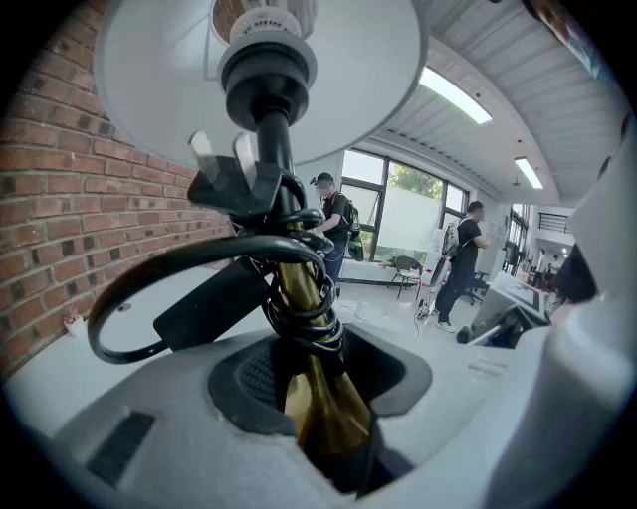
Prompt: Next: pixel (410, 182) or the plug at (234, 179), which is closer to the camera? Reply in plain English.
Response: The plug at (234, 179) is nearer the lens.

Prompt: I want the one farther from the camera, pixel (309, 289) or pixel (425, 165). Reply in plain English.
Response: Looks like pixel (425, 165).

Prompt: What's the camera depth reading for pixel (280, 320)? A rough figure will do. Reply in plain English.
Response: Around 9 cm.

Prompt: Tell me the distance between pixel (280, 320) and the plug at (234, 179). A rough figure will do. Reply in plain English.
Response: It's about 8 cm.

